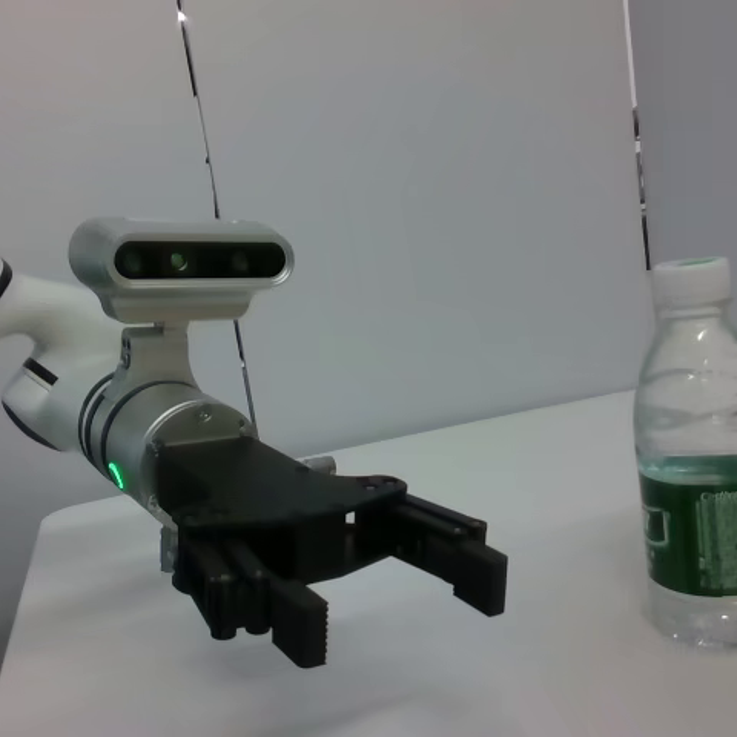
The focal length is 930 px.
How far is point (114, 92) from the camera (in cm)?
78.4
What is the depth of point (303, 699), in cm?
44.4
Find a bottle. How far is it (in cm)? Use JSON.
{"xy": [707, 462], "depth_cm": 41.1}
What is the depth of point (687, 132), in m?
0.799
